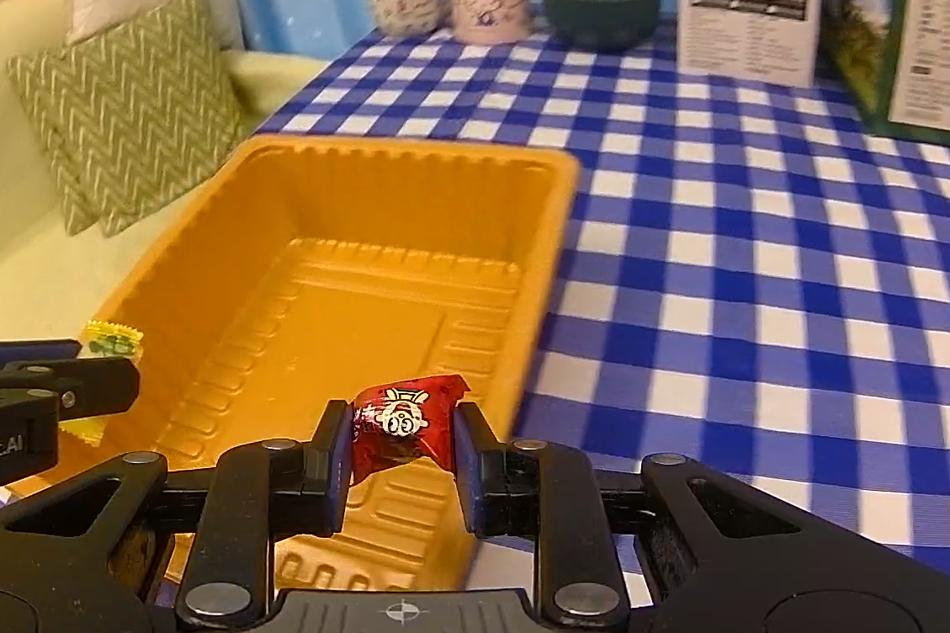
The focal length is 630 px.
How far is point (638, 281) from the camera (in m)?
0.338
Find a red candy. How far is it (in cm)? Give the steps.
Position in the image: (400, 422)
Opposite edges: (402, 381), (413, 459)
Size in pixels = √((413 - 402)² + (459 - 381)²) = 79 px
Physical size ≈ 1.8 cm
Distance = focal length × physical size / size in pixels = 630 × 1.8 / 79 = 14.4 cm
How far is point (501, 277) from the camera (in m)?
0.360
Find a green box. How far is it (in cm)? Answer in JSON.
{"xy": [887, 16], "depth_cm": 34.0}
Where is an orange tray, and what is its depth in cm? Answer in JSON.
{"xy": [330, 267], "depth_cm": 39.0}
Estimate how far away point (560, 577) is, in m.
0.062
